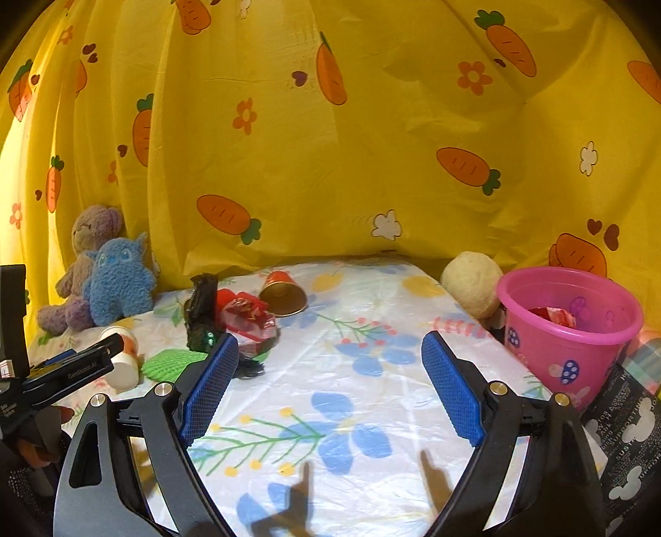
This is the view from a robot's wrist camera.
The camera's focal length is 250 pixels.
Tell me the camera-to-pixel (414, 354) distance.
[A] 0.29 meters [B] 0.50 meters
A
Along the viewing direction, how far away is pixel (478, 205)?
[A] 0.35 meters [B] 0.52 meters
B
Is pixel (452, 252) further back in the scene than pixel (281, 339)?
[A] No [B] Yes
B
